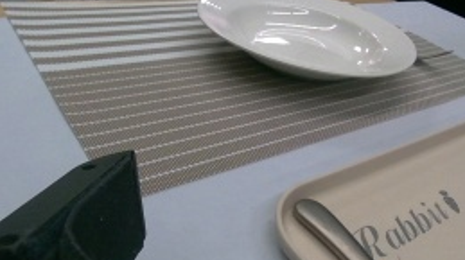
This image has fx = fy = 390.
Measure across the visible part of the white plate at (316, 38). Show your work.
Real size: about 20.0 cm
Edges: (199, 11), (414, 59)
Size in the image = sqrt((414 - 199)^2 + (59 - 11)^2) = 220 px
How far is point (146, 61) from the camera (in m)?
0.328
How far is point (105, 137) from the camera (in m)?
0.241
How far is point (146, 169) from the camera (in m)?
0.226
